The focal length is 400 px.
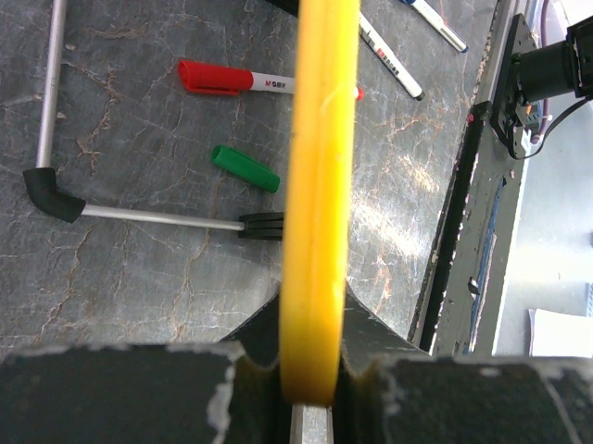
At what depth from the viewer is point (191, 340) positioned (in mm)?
209

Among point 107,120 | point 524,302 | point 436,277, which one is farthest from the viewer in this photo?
point 524,302

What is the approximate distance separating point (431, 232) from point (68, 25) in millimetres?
305

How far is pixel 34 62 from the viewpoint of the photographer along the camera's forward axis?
17.3cm

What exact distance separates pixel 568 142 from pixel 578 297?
266mm

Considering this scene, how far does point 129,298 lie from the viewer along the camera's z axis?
0.628 feet

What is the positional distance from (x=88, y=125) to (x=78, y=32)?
41mm

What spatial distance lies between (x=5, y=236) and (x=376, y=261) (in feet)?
0.758

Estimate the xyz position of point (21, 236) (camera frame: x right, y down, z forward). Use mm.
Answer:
(-110, 6, 166)

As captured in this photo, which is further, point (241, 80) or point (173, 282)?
point (241, 80)

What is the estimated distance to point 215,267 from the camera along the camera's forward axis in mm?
221

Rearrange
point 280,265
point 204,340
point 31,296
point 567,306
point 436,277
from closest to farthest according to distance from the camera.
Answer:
point 31,296, point 204,340, point 280,265, point 436,277, point 567,306

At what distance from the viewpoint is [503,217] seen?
1.525 ft

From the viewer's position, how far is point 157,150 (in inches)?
8.04

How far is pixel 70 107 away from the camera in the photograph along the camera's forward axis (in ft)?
0.592

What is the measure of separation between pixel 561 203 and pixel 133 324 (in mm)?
663

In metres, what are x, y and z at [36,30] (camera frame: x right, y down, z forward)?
(-0.109, -0.081, 0.174)

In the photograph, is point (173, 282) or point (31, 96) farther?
point (173, 282)

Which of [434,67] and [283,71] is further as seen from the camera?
[434,67]

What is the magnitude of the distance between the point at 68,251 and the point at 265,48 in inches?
6.38

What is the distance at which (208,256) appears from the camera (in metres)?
0.218

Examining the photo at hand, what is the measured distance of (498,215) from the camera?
455 millimetres

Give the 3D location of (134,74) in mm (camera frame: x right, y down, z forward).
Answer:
(-78, -72, 199)
